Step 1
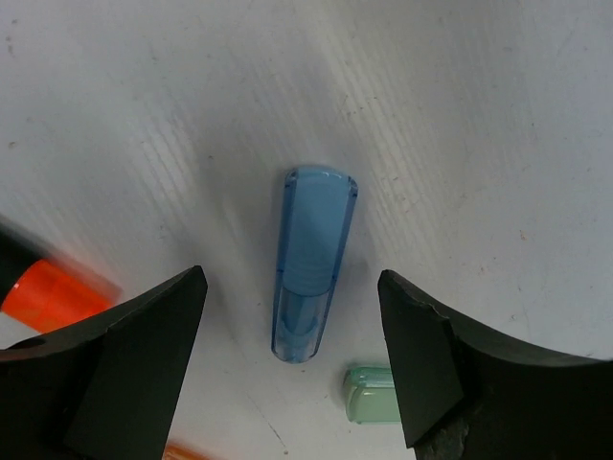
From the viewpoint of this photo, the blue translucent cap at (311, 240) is 14.2cm away.
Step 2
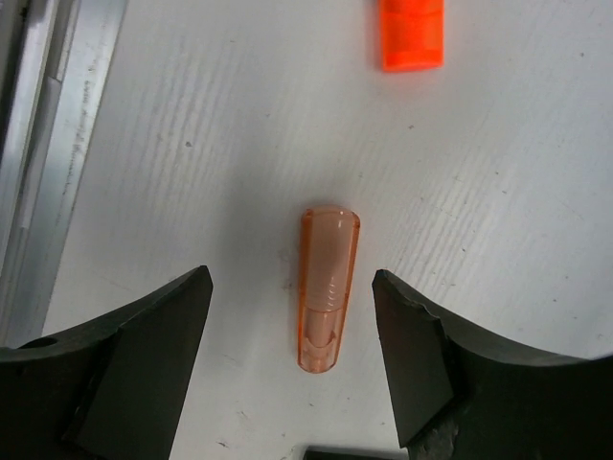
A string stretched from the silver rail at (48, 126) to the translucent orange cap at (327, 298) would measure 14.6cm.
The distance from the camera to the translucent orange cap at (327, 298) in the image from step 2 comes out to 17.9cm.
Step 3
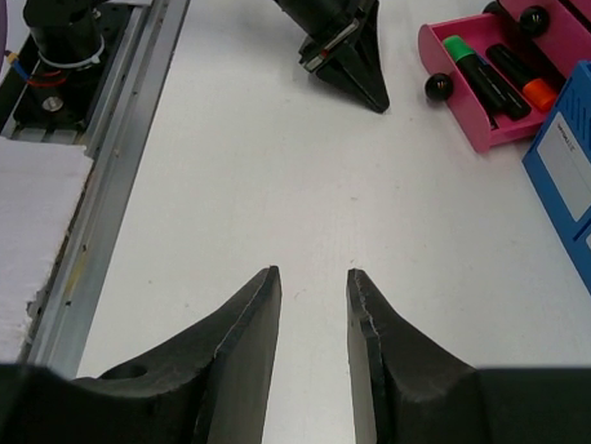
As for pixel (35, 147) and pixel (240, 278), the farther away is pixel (35, 147).
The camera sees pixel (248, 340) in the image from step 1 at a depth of 17.0cm.
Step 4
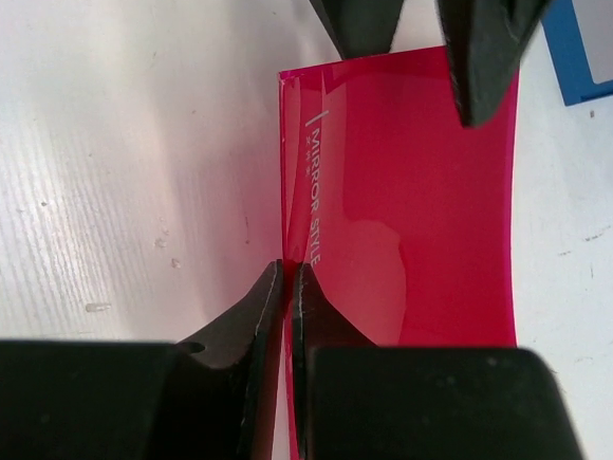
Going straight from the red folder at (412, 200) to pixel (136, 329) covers 18.4cm.
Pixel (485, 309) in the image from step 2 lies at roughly 19.7cm from the camera.
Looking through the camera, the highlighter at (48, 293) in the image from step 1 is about 14.2cm away.
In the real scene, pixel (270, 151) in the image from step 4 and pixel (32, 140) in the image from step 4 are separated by 13.9cm, point to point.
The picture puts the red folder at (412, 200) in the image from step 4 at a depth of 20.6cm.
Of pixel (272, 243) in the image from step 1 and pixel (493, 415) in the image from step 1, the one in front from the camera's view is pixel (493, 415) in the image from step 1.
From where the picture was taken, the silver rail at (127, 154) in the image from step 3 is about 50.5cm away.
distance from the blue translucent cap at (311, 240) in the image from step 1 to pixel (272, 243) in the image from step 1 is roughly 2.0cm
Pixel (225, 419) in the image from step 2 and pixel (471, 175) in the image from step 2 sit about 17.9cm from each other.
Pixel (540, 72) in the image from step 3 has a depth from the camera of 53.2cm.
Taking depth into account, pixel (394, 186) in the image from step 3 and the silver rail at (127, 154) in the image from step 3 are 26.1cm apart.
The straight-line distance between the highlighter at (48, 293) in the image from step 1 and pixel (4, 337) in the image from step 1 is 4.8cm.
